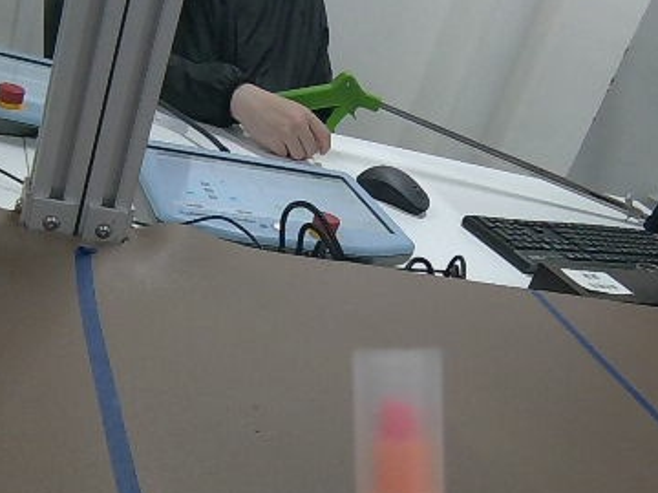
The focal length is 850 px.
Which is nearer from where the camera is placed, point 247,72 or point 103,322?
point 103,322

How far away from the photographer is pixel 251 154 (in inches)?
45.98

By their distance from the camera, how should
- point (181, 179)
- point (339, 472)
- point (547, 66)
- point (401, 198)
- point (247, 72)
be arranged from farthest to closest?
point (547, 66), point (247, 72), point (401, 198), point (181, 179), point (339, 472)

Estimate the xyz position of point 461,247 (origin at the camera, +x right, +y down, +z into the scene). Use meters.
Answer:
(0.174, 0.001, 1.109)

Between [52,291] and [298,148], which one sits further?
[298,148]

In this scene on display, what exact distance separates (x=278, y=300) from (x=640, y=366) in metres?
0.31

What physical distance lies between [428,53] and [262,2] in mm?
1270

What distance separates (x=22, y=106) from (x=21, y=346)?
1.901 feet

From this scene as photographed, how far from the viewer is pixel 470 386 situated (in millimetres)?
560

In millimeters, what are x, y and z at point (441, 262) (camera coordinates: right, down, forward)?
(138, 19, 1036)

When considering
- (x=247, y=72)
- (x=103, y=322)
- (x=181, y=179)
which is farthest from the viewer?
(x=247, y=72)

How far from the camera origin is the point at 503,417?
1.762 ft

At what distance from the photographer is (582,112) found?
7.658 feet

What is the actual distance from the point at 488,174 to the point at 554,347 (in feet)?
2.85

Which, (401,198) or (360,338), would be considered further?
(401,198)

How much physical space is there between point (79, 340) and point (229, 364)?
0.08 m

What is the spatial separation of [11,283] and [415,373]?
395 millimetres

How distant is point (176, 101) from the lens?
1206 millimetres

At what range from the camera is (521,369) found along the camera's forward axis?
60.8cm

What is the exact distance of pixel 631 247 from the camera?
1.30 meters

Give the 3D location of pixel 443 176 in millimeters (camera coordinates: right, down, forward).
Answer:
(186, -114, 1386)

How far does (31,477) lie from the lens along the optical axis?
35.9 centimetres

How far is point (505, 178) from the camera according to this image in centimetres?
150.7
